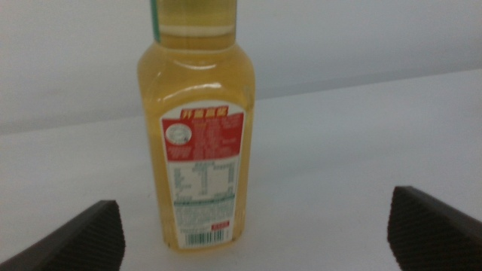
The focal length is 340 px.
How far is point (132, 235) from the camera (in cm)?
25.7
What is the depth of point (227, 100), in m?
0.169
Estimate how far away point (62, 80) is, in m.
0.373
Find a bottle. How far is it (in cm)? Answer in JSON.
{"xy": [196, 72], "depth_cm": 16.4}
